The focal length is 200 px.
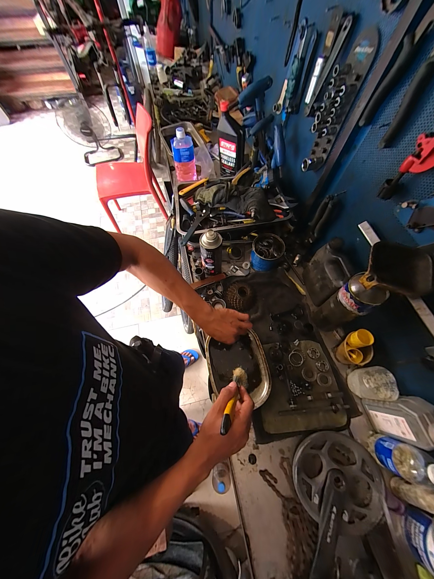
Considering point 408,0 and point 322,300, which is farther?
point 322,300

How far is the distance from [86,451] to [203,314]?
0.306m

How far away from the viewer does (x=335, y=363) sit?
1.859ft

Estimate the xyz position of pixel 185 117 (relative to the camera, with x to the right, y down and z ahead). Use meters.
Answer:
(-0.176, -0.948, 1.089)

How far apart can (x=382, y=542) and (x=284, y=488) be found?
18.2cm

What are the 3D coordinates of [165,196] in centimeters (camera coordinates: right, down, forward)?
(-56.5, -100.8, 215.1)

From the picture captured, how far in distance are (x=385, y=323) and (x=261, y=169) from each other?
2.085ft

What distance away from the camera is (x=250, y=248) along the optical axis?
0.721 m

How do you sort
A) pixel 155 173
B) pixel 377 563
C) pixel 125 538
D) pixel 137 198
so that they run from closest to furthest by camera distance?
pixel 125 538 < pixel 377 563 < pixel 137 198 < pixel 155 173

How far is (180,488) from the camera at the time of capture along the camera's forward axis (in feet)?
1.036

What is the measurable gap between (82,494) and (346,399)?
0.570 metres

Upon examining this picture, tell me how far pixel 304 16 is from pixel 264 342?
85.1 centimetres

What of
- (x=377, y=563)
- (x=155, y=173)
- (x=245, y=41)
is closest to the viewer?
(x=377, y=563)

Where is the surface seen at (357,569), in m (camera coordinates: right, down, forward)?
(0.279, 0.556, 0.393)

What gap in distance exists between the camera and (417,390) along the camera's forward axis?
16.44 inches

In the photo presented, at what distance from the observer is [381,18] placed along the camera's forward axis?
1.102 ft

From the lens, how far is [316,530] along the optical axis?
0.409 meters

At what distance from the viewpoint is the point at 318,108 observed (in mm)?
479

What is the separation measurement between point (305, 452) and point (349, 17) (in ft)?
2.963

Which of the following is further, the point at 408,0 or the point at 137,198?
the point at 137,198

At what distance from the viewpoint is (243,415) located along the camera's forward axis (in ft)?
1.206

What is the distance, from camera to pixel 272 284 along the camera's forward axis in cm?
66.2

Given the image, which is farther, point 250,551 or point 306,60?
point 306,60
